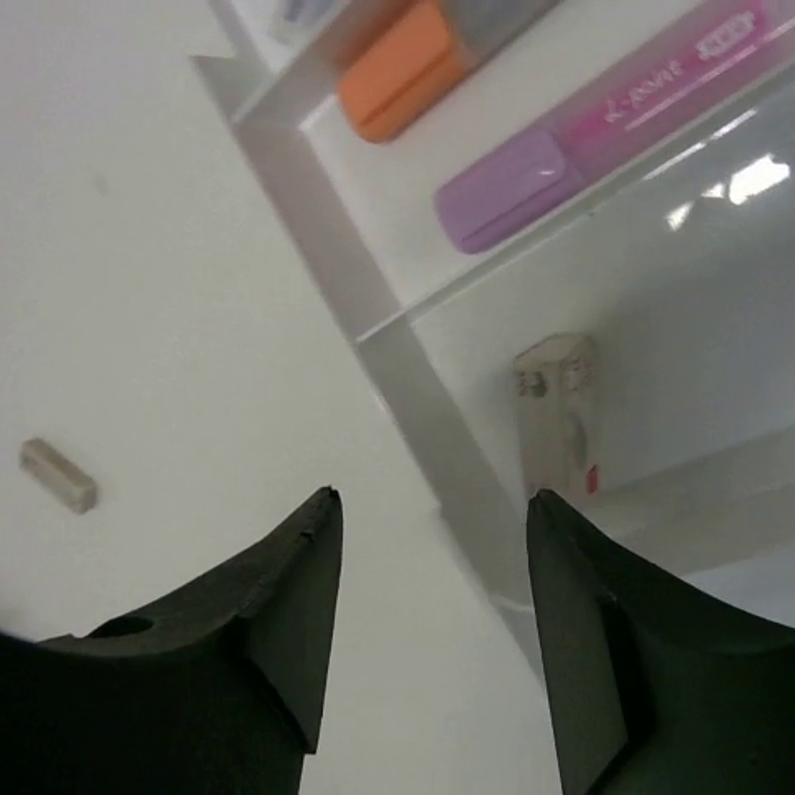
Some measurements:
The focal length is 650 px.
Query: Under 0.055 m from my fingertips to the purple pen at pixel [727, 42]?
Result: no
Query: The white tray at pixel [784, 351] — depth?
Result: 0.181 m
Query: Which way to the white tray from the tool tip, left or right?
Result: right
